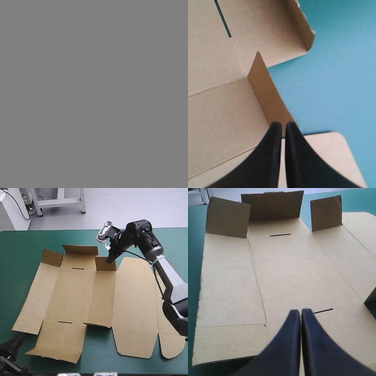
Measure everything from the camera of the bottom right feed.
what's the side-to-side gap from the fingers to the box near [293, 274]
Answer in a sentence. Taken left-right from the claw, the box near [293, 274] is located 1.2 centimeters left.
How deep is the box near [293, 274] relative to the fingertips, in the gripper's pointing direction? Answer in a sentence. Depth-wise, along the approach, the box near [293, 274] lies in front of the fingers by 28.6 centimeters.
